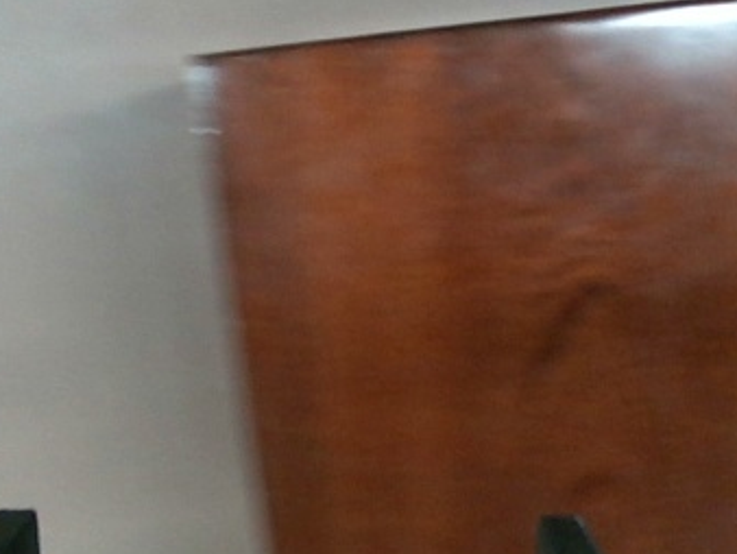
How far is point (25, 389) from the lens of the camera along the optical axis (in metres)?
0.588

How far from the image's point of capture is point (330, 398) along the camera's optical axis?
14.73 inches

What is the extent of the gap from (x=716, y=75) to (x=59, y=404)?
1.533 feet

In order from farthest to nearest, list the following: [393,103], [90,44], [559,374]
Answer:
[90,44]
[559,374]
[393,103]

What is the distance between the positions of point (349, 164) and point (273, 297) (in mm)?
66

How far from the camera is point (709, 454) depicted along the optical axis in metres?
0.390

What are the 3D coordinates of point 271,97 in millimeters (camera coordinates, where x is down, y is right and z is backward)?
(-75, -40, -347)

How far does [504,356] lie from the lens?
0.374m

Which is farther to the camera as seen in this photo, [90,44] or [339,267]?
[90,44]

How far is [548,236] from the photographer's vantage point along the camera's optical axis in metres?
0.364

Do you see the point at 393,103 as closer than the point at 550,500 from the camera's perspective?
Yes

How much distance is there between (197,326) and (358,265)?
0.253 metres

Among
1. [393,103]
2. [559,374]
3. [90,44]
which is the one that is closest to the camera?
[393,103]

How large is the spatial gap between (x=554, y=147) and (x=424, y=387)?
0.386 ft

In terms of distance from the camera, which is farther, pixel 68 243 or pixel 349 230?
pixel 68 243

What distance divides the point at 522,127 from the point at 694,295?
107 millimetres

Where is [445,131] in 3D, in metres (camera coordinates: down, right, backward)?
(-0.061, 0.032, -0.353)

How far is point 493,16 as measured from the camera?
551 millimetres

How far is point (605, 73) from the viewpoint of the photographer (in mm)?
351

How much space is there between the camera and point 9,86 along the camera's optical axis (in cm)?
54.5

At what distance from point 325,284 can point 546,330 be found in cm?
9.8

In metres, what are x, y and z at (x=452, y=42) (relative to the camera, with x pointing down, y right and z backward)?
(-0.097, 0.034, -0.346)

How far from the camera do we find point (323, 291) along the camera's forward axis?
364mm
